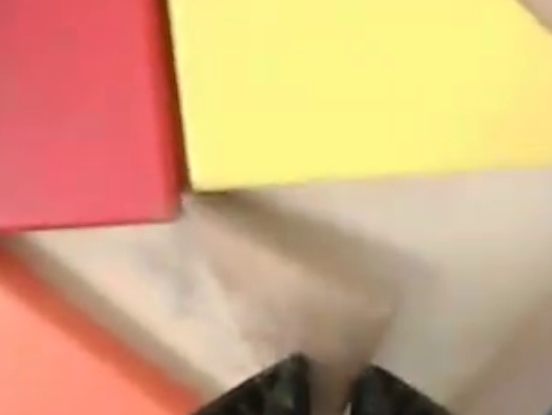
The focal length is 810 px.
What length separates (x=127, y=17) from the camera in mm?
111

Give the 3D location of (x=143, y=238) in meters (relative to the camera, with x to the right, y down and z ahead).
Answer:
(-0.019, 0.005, 0.123)

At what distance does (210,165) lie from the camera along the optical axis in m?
0.114

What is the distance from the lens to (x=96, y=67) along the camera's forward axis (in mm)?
112

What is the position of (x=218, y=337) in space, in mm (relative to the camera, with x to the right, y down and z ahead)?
(-9, 20, 128)

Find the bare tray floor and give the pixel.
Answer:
(511, 260)

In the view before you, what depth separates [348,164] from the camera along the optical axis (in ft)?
0.371

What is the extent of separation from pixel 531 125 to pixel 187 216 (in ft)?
0.167

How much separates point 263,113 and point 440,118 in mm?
24

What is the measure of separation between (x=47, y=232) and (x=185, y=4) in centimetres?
3.9

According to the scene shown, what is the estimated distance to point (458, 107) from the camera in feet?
0.363

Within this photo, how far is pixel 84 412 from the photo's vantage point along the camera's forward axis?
0.404 ft

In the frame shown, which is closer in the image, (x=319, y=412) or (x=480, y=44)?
(x=480, y=44)

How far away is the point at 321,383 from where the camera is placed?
5.06 inches

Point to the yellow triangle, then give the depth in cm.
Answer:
[350,24], 10.9 cm

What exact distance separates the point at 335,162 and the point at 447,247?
0.078ft

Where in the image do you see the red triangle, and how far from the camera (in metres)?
[6,60], 0.113 metres

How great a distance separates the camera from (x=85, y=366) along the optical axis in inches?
4.78
